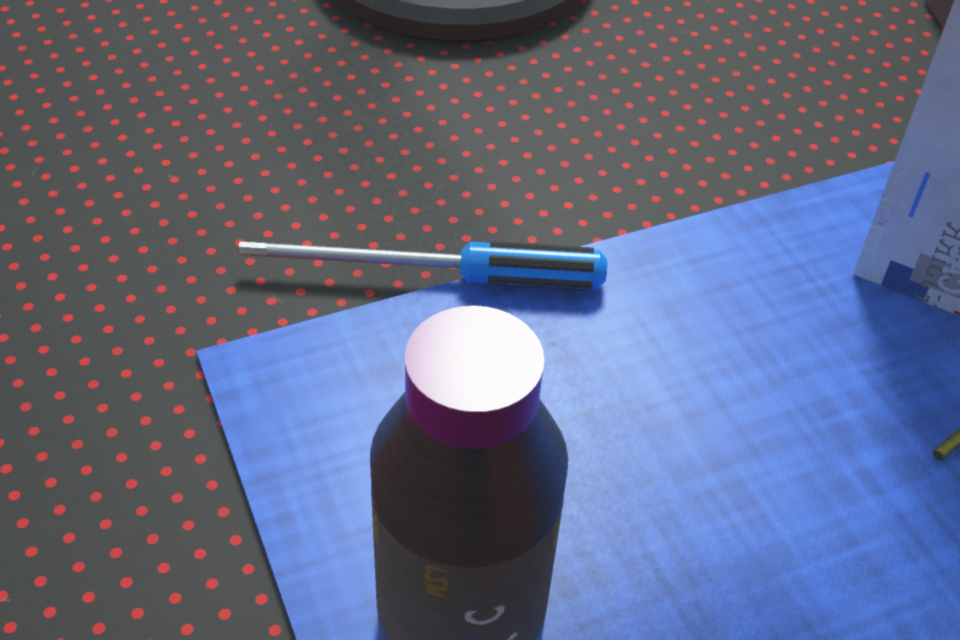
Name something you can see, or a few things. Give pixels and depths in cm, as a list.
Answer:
- screwdriver (473, 262): 43.0 cm

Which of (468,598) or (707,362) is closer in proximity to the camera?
(468,598)

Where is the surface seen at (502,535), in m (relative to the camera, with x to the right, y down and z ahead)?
(0.005, 0.048, 0.274)

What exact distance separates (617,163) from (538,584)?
0.768ft

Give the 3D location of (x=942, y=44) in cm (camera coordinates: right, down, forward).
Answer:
(14.3, -8.5, 37.6)

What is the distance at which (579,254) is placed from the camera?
0.432 m

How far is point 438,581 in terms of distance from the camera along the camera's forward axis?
288 mm

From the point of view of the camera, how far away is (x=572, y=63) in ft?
1.771

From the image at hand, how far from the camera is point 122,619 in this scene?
0.348m

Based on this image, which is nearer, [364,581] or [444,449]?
[444,449]

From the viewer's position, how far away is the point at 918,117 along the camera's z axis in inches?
15.59

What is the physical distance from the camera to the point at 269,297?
0.436 metres

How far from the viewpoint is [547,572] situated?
30.6cm

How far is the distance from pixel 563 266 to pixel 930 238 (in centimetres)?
12.7

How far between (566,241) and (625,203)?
0.109 ft

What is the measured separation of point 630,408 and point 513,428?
14.9 cm

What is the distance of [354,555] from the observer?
14.26 inches

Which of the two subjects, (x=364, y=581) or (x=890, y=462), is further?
(x=890, y=462)
